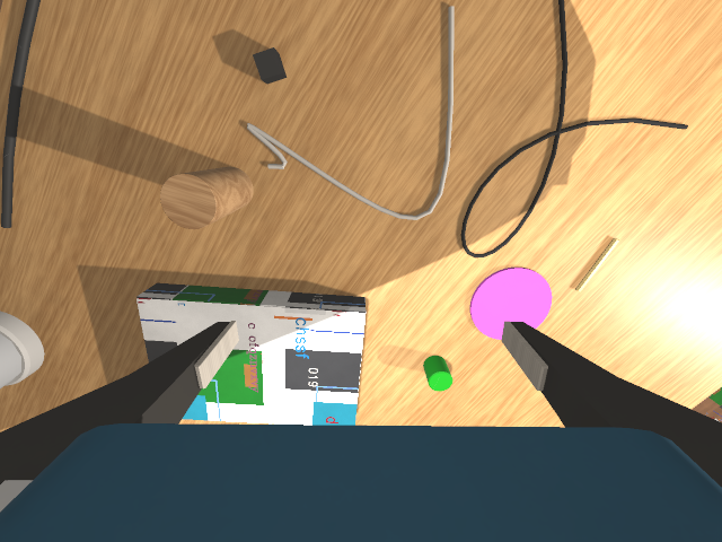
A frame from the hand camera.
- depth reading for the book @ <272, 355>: 33.5cm
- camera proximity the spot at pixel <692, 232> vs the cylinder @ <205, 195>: The cylinder @ <205, 195>
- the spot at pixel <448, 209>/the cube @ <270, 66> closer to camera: The cube @ <270, 66>
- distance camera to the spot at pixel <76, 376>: 38.4cm
